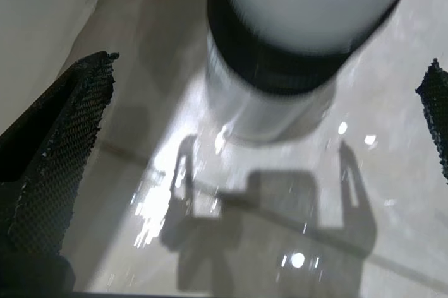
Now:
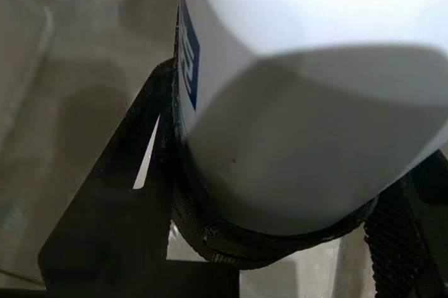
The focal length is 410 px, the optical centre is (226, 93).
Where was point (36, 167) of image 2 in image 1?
[130, 36]
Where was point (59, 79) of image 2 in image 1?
out of view
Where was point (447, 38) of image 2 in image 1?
moved
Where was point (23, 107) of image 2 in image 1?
out of view
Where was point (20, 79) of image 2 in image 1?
out of view
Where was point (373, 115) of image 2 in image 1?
on the gripper
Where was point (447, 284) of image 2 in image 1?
on the gripper
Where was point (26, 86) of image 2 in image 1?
out of view
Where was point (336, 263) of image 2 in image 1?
out of view
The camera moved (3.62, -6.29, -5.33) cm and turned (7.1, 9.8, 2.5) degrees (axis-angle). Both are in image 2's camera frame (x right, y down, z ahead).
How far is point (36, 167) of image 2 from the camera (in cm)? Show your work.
In image 1: (130, 36)
Lens distortion: small
Without the rotation = (130, 36) rotated by (-7.1, -9.8, -2.5) degrees = (52, 92)
Shift in y = 92 − 167 = -75 px
Pixels from centre = 92 − 93 = -1 px
Depth = (focal length × move down − pixels from centre × move ahead) / shift = (410 × (-6.29) − (-1) × (-5.33)) / (-75) = (-2578.9 − 5.33) / (-75) = -2584.23 / (-75) = 34.5 cm
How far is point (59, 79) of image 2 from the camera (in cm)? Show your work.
In image 1: out of view, so can't triangulate
Depth by eye ≈ 37.2 cm
